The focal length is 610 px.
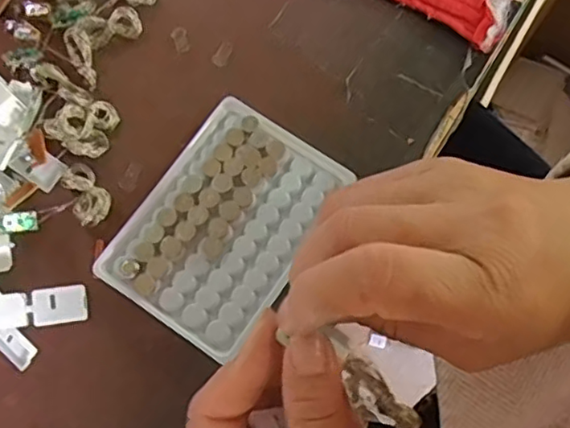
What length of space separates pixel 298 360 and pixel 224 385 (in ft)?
0.099

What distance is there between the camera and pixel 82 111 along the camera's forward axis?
364 mm

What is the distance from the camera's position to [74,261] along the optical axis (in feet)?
1.141

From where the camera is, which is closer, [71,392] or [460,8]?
[71,392]

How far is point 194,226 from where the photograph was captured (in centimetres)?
34.5

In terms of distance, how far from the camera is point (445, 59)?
14.90 inches

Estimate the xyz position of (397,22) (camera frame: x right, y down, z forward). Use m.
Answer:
(0.072, -0.123, 0.390)

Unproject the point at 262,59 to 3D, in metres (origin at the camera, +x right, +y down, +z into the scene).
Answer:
(-0.014, -0.097, 0.386)

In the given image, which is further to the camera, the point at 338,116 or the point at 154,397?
the point at 338,116

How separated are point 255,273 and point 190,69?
0.137m

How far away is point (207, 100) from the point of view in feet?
1.245

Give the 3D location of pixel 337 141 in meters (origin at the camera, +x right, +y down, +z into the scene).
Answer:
(0.032, -0.043, 0.367)

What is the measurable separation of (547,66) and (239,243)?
918 mm

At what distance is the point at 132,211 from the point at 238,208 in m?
0.063

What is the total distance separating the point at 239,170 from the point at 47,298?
125 millimetres

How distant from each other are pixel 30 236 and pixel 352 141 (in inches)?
7.62

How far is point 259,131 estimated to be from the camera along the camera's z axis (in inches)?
14.21

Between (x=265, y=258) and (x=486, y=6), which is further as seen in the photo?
(x=486, y=6)

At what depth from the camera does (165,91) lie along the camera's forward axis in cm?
38.1

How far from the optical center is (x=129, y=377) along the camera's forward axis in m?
0.336

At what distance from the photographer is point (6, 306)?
0.324 metres
